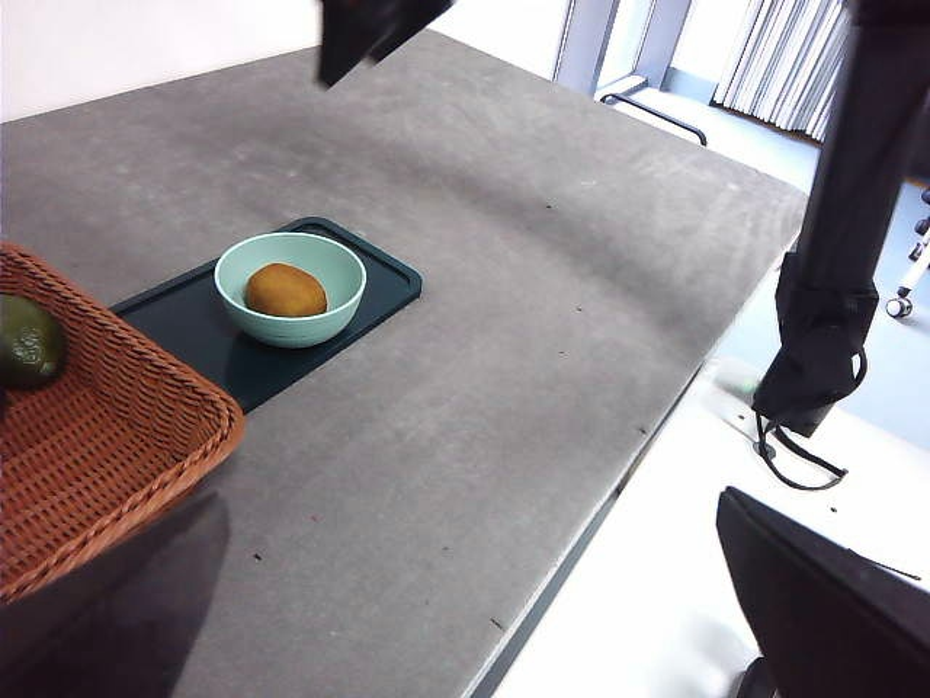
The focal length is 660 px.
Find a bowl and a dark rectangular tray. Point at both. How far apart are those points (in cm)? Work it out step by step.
Bowl: at (317, 255), depth ~ 59.6 cm
Dark rectangular tray: at (179, 313), depth ~ 57.3 cm
Gap in the image plane ~ 12.5 cm
Depth gap = 59.6 - 57.3 = 2.3 cm
Straight-line distance = sqrt(gap in the image plane**2 + depth gap**2) = sqrt(12.5**2 + 2.3**2) = 12.7 cm
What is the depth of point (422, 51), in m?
1.12
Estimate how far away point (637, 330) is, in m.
0.66
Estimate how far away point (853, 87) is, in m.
0.43
